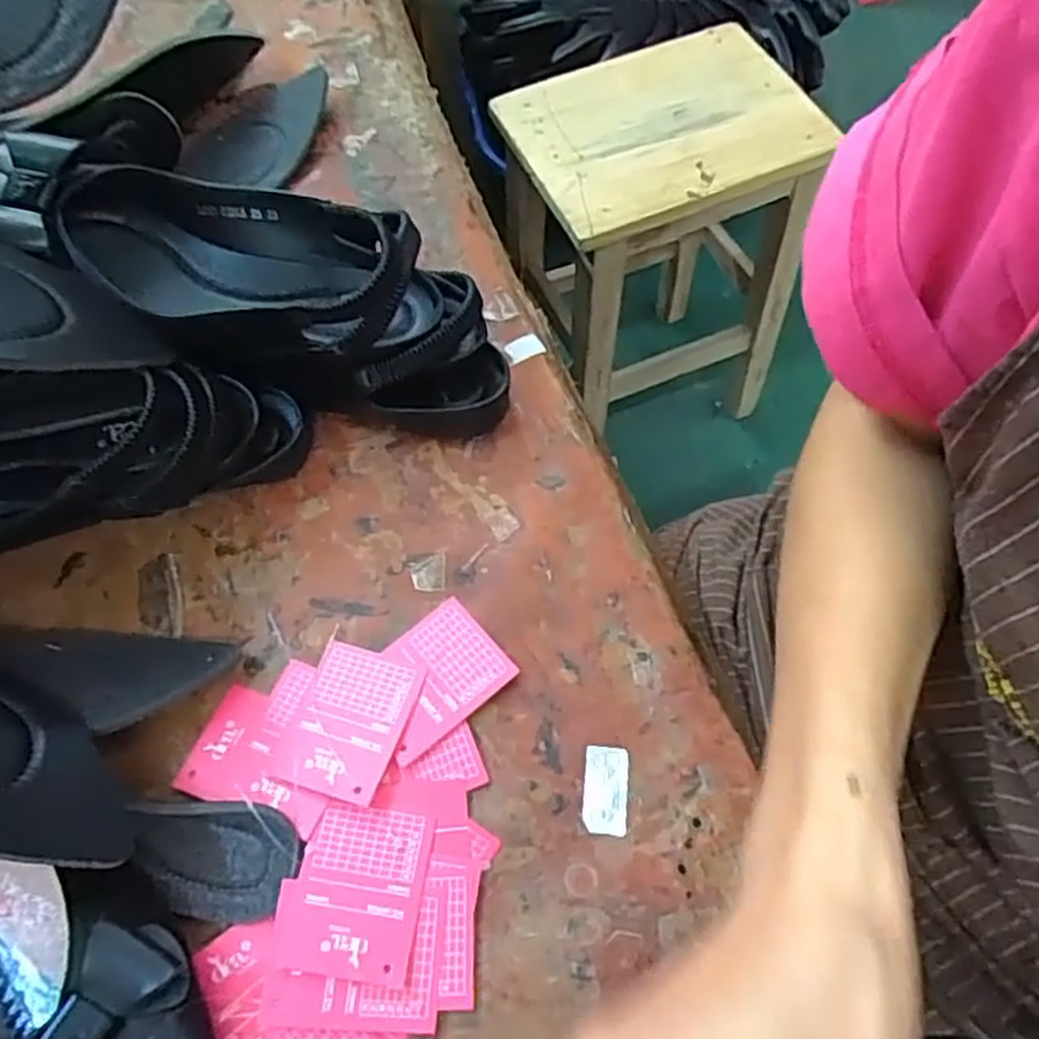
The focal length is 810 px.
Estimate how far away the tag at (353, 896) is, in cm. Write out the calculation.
Opposite edges: (369, 807), (336, 979)
Physical size ≈ 7.8 cm
Size in pixels = √((369 - 336)² + (979 - 807)²) = 175 px
Distance from the camera = focal length · physical size / size in pixels = 810 · 7.8 / 175 = 36.1 cm
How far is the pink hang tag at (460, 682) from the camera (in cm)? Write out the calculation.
Opposite edges: (396, 762), (514, 663)
Physical size ≈ 7.8 cm
Size in pixels = √((514 - 396)² + (762 - 663)²) = 154 px
Distance from the camera = focal length · physical size / size in pixels = 810 · 7.8 / 154 = 41.0 cm
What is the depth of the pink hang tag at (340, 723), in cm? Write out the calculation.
Opposite edges: (380, 653), (318, 793)
Physical size ≈ 7.6 cm
Size in pixels = √((380 - 318)² + (793 - 653)²) = 153 px
Distance from the camera = focal length · physical size / size in pixels = 810 · 7.6 / 153 = 40.2 cm
